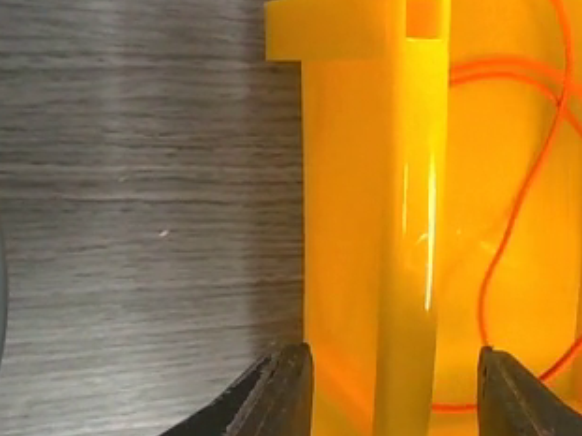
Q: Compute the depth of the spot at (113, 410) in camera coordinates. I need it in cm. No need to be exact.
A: 20 centimetres.
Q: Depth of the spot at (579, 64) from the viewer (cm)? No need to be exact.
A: 22 centimetres.
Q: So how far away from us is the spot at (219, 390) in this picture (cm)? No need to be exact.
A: 21 centimetres.
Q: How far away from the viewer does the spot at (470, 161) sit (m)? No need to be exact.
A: 0.22 metres.
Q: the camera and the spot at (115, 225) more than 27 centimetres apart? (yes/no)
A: No.
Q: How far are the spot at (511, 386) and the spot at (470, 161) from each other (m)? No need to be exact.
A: 0.12 metres.
